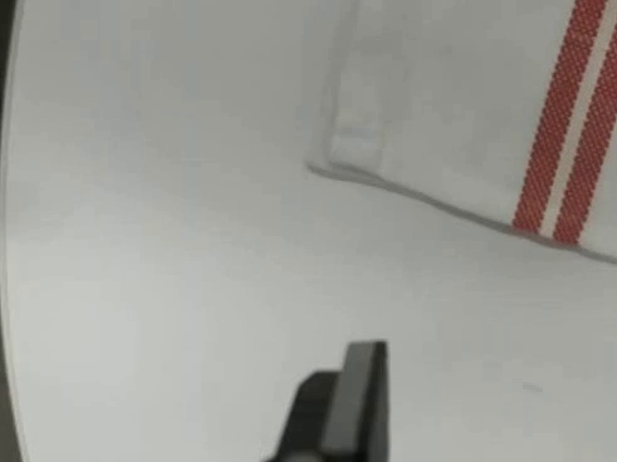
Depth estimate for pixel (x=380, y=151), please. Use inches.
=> 13.2 inches
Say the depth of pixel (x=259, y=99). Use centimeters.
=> 33.6 centimeters
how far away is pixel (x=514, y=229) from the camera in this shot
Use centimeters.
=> 33.6 centimeters
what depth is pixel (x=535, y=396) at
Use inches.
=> 13.5 inches
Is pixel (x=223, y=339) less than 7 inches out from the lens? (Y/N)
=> N
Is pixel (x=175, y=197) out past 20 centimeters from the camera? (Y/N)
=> Y
